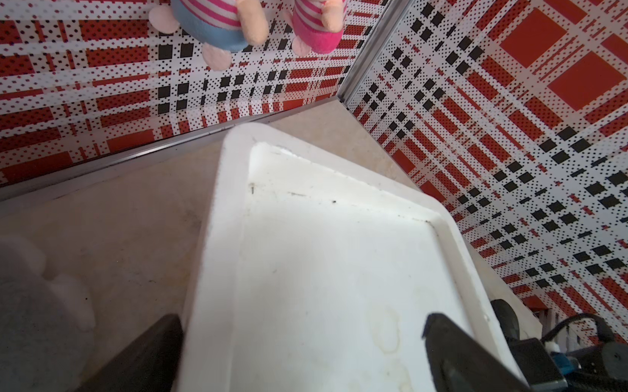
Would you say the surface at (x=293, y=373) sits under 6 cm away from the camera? Nope
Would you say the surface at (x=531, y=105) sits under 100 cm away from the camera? Yep
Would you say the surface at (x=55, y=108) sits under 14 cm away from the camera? Nope
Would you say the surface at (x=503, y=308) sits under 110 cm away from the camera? Yep
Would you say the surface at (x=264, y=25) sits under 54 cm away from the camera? Yep
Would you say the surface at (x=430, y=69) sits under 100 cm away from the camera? Yep
